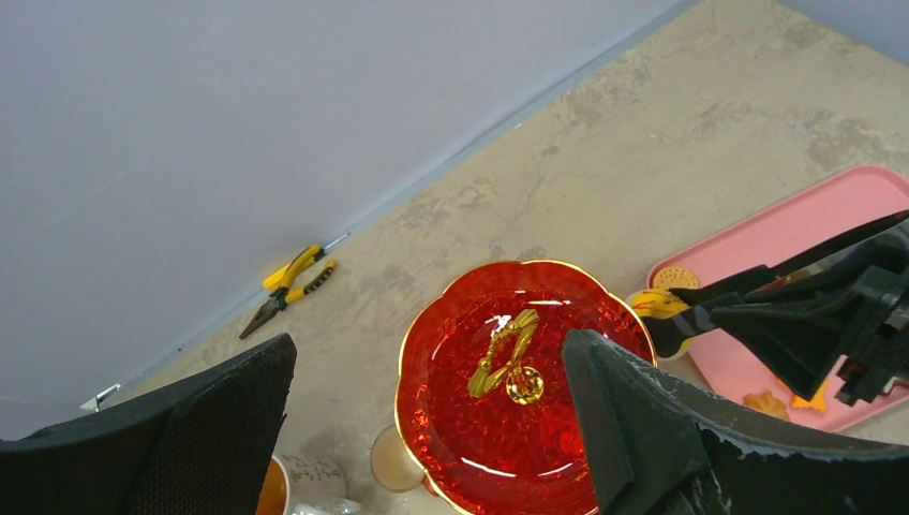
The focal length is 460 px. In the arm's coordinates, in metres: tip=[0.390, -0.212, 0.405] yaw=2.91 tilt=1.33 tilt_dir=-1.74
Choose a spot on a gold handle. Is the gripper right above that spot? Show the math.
Gold handle: pixel (522, 378)
Where the gripper would land: (508, 419)
Offset right in the image ≈ 0.010 m
Offset up in the image ≈ 0.025 m
Image right, in the arm's axes = (cos(yaw), sin(yaw)) = (cos(2.91), sin(2.91)) = (-0.973, 0.230)
Image up, in the arm's axes = (-sin(yaw), cos(yaw)) = (-0.230, -0.973)
Move = offset right × image right + offset up × image up = 0.010 × (-0.973, 0.230) + 0.025 × (-0.230, -0.973) = (-0.015, -0.022) m
Target = tip + move = (0.390, -0.212) + (-0.015, -0.022) = (0.375, -0.234) m
Length of the move = √((-0.015)² + (-0.022)²) = 0.027 m
Lined up (within 0.02 m)? 0.027 ≥ 0.02, so no
